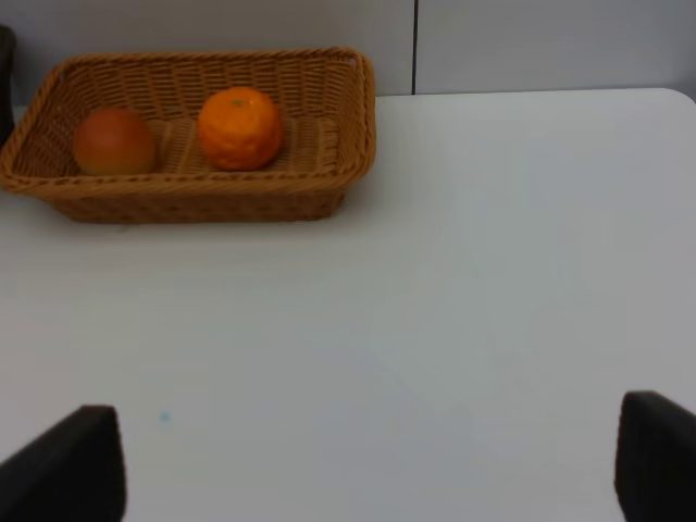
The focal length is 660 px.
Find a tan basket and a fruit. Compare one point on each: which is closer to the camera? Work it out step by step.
Tan basket: pixel (322, 87), depth ≈ 62.7 cm
Fruit: pixel (240, 124), depth ≈ 55.1 cm
Compare the depths: 55.1 < 62.7
Closer: fruit
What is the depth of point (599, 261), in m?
0.507
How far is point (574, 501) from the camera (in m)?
0.380
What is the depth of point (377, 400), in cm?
43.0
